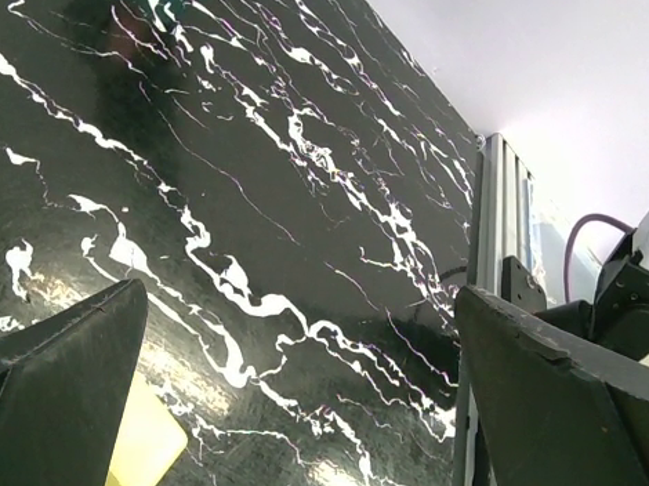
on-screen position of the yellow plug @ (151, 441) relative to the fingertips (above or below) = below
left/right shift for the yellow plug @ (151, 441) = left: 56 mm
